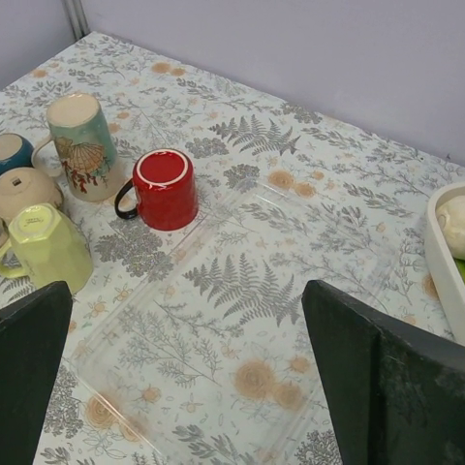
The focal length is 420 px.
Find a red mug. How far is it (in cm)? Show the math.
Location: (167, 189)
Endpoints: (148, 226), (175, 149)
Apparent size = √((175 − 148)² + (226 − 149)²) = 82 px
True size ≈ 11.5 cm
Depth = focal length × true size ÷ apparent size = 420 × 11.5 ÷ 82 = 58.9 cm
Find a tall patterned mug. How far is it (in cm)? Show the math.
Location: (79, 140)
Endpoints: (55, 100), (89, 201)
Apparent size = √((89 − 55)² + (201 − 100)²) = 107 px
True size ≈ 15.2 cm
Depth = focal length × true size ÷ apparent size = 420 × 15.2 ÷ 107 = 59.7 cm
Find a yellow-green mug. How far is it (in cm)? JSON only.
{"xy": [50, 247], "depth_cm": 48.6}
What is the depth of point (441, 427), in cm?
6.9
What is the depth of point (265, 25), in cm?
69.5
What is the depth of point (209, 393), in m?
0.468
